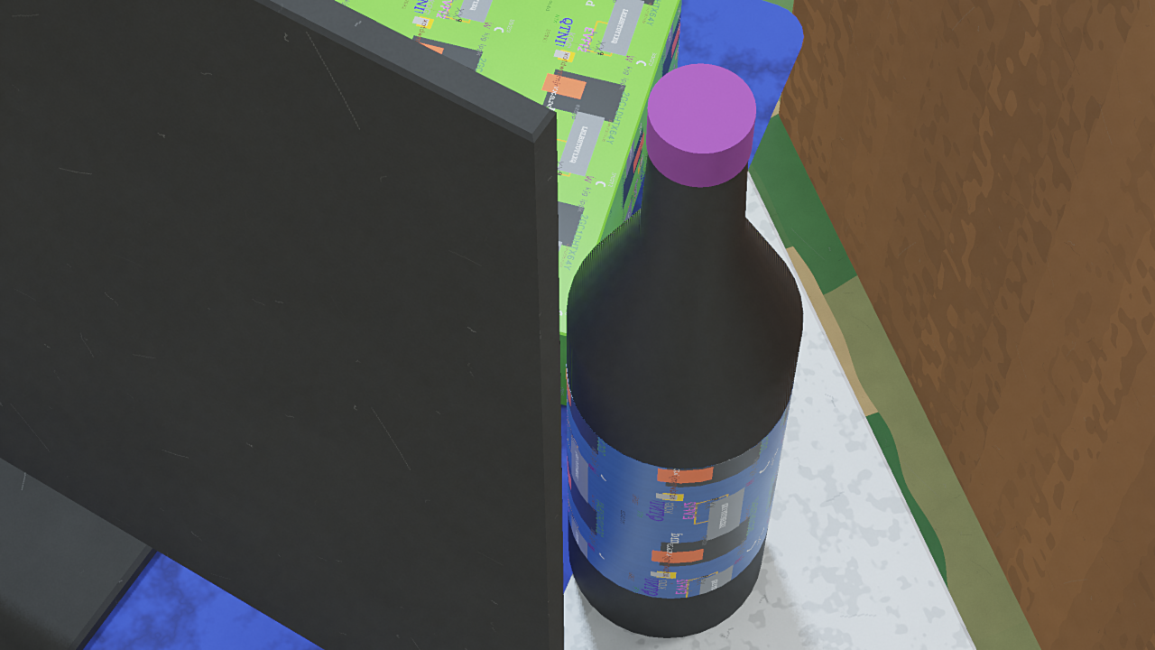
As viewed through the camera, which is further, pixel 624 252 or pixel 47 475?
pixel 47 475

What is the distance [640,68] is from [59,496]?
288 mm

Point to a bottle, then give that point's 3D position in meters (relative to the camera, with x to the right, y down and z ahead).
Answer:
(679, 376), at (0.031, 0.016, 0.703)

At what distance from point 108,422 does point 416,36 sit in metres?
0.290

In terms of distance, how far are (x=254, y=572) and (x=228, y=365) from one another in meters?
0.160

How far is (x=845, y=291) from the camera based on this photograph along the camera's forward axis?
1649 millimetres

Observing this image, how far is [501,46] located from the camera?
0.938 m

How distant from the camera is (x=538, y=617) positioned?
0.627 m

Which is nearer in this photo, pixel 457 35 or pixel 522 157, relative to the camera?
pixel 522 157

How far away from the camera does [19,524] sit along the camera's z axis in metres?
0.888

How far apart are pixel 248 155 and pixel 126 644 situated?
42.6cm

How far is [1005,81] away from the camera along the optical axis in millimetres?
1274

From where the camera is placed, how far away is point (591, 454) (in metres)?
0.768

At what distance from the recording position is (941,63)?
4.467 feet

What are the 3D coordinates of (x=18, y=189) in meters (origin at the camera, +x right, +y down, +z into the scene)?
(-0.143, -0.035, 0.586)

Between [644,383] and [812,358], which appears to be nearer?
[644,383]

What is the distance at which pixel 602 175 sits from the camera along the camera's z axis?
0.907 meters

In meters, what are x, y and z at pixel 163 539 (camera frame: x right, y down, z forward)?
(-0.140, 0.073, 0.775)
